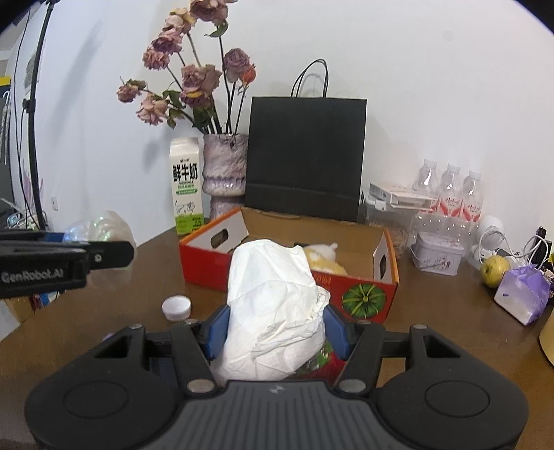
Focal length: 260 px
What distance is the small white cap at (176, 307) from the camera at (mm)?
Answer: 324
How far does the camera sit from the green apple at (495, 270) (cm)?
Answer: 38.0
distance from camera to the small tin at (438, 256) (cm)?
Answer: 45.4
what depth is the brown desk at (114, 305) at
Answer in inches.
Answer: 13.3
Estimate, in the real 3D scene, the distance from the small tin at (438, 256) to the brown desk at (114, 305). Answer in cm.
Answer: 59.9
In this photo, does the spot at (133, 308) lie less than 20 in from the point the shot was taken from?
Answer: Yes
